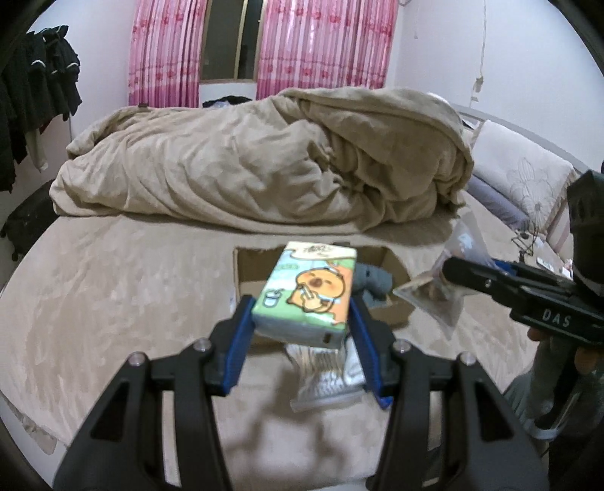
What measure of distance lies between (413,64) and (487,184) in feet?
6.459

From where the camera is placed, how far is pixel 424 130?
34.9 centimetres

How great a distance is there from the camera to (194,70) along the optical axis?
1816 mm

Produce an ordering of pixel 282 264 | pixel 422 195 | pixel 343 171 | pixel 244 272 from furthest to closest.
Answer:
pixel 422 195 → pixel 343 171 → pixel 244 272 → pixel 282 264

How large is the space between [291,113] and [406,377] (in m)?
0.606

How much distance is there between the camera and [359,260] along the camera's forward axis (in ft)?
1.248

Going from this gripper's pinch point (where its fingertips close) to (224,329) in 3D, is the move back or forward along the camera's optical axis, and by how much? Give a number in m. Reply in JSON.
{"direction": "back", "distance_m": 0.041}

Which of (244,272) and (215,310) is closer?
(215,310)

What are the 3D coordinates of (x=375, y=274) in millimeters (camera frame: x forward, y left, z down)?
(347, -117, 46)

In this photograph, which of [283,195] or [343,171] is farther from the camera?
[343,171]

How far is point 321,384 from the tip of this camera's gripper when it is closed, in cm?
14.2

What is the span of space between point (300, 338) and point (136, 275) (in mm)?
355

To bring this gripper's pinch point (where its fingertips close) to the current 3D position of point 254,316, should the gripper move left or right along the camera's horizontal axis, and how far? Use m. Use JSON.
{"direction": "left", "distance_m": 0.022}

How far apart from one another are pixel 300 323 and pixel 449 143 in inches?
18.49

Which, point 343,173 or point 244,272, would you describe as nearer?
point 244,272

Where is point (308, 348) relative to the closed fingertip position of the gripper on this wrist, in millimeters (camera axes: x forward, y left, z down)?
(118, -10, 84)

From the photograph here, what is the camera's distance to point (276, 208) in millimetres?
463

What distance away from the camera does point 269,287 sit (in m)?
0.120

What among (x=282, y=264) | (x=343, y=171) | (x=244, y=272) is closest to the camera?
(x=282, y=264)

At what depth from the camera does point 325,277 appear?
4.88 inches

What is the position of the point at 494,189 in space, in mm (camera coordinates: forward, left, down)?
(940, -1090, -313)

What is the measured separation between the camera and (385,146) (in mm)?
391

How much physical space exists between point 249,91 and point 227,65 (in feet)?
1.491

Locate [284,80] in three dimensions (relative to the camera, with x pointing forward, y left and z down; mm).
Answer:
(2132, 179, -1839)

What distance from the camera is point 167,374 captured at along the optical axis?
6.4 cm

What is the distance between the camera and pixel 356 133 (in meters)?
0.413

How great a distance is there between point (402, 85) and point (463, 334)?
297.0 centimetres
